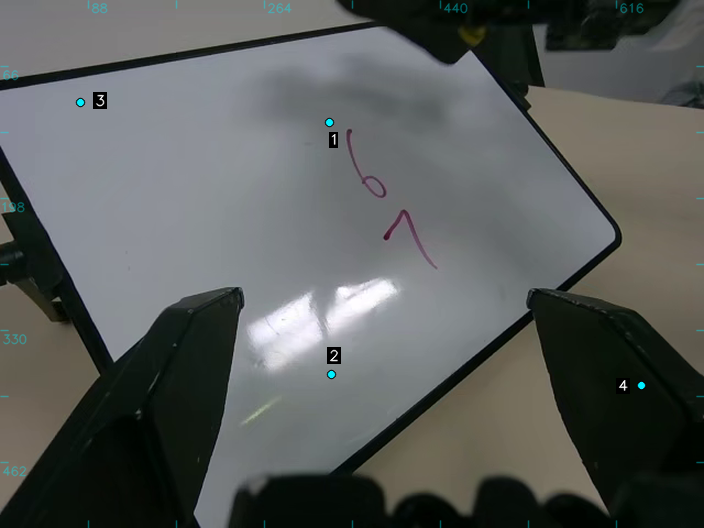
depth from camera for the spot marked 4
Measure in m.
approximately 0.066 meters

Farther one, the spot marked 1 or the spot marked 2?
the spot marked 1

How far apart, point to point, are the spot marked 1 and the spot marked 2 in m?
approximately 0.139 meters

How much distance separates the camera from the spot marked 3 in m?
approximately 0.189 meters

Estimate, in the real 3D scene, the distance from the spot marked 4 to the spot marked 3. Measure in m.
approximately 0.224 meters

